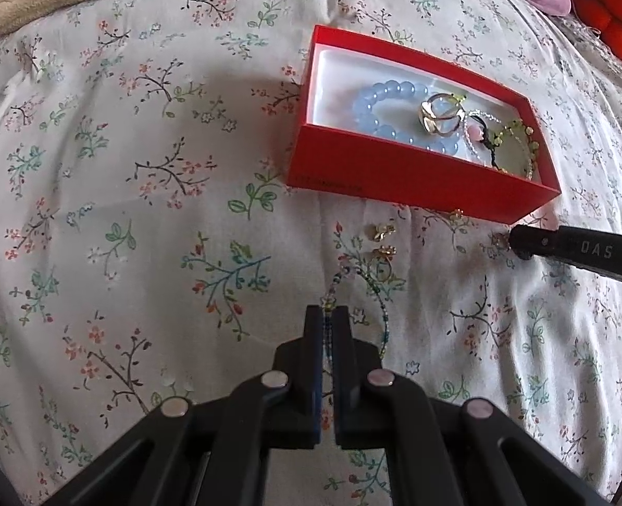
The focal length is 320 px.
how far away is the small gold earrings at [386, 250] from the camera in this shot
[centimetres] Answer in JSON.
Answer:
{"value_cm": 19.1}
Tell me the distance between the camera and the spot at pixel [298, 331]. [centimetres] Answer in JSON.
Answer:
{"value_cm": 16.4}
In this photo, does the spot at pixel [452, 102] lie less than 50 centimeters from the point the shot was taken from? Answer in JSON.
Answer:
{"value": true}
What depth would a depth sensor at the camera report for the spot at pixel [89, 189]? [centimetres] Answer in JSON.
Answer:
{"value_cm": 17.1}
